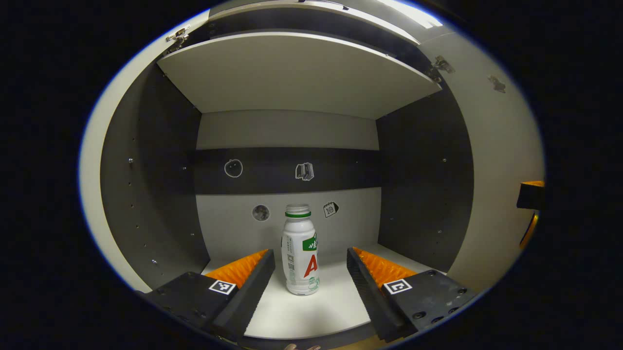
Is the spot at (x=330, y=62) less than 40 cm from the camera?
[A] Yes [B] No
A

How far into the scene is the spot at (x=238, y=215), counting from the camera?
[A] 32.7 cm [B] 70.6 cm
A

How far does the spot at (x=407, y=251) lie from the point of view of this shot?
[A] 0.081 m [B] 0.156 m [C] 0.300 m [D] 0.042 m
C

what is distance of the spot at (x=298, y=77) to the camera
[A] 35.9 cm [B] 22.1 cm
B

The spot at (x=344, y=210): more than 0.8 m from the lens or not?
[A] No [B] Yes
A

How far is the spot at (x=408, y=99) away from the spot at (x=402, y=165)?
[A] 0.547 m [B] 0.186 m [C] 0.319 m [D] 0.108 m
B

